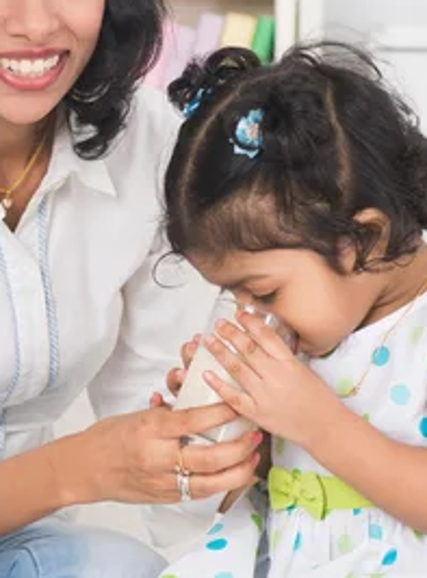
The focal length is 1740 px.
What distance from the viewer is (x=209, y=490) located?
55.6 inches

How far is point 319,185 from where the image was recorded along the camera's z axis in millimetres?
1438

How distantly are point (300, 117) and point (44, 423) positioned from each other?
1.54ft

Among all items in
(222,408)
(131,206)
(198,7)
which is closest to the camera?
(222,408)

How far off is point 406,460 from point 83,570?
1.12 feet

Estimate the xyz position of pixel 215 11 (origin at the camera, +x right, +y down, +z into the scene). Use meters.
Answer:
(0.00, -0.48, 3.02)

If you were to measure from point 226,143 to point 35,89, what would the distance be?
20cm

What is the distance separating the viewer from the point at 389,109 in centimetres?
150

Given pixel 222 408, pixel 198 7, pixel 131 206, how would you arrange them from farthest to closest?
pixel 198 7, pixel 131 206, pixel 222 408

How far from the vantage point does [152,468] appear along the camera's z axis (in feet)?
4.65

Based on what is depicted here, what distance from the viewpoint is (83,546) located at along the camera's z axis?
1611 mm

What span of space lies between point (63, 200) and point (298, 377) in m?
0.39

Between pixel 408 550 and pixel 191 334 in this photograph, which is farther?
pixel 191 334

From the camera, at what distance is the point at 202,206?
4.80ft

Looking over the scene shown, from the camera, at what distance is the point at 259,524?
1582 mm

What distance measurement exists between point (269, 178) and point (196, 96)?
15 centimetres

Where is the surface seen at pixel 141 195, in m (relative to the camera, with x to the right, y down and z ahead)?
(-0.07, -0.09, 1.74)

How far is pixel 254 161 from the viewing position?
144 cm

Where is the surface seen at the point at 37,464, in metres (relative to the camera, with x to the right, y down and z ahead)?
(-0.15, 0.15, 1.48)

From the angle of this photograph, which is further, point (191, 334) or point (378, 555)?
point (191, 334)

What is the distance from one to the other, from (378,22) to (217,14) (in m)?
0.32

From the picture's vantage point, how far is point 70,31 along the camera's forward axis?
1557 mm
